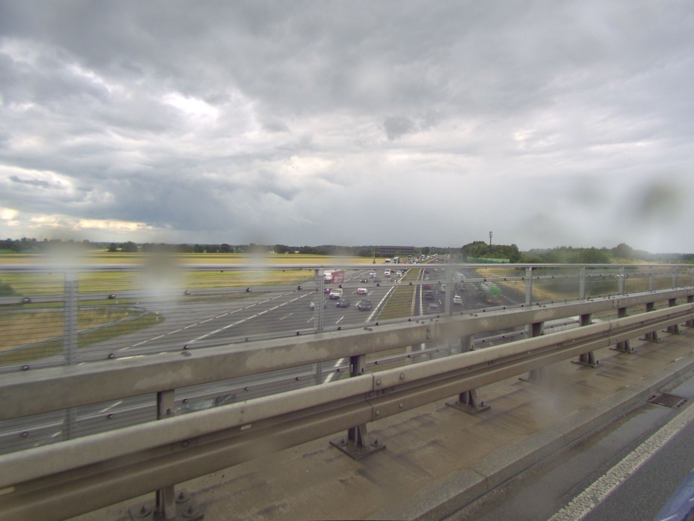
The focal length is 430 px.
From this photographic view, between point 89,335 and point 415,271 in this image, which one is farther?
point 89,335

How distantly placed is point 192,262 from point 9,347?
148 feet

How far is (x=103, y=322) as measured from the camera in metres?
48.7

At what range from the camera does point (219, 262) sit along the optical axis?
3464mm

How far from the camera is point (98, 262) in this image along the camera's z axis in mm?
2945

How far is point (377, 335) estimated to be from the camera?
42809 mm

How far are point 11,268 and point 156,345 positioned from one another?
39502mm

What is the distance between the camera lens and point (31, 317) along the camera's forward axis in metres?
54.7

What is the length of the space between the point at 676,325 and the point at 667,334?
772 millimetres

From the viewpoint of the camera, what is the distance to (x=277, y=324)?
51585mm

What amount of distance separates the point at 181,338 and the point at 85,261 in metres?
42.2

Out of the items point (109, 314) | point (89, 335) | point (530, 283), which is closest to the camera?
point (530, 283)

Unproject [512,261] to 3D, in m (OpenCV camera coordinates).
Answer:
(2.38, 0.01, 6.12)

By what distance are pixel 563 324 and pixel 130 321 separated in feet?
174

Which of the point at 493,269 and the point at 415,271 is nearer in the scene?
the point at 415,271

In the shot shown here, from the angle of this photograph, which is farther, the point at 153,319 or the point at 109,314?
the point at 109,314

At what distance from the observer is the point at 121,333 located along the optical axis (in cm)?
4391

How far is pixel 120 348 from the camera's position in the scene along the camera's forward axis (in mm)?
37296

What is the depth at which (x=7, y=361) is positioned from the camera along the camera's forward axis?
110ft

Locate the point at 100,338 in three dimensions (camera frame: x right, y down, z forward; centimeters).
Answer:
(-2311, 704, 4140)

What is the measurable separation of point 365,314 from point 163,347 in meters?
29.1

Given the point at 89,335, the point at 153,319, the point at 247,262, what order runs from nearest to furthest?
the point at 247,262 → the point at 89,335 → the point at 153,319

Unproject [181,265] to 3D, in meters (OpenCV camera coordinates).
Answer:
(-1.25, 0.04, 3.31)
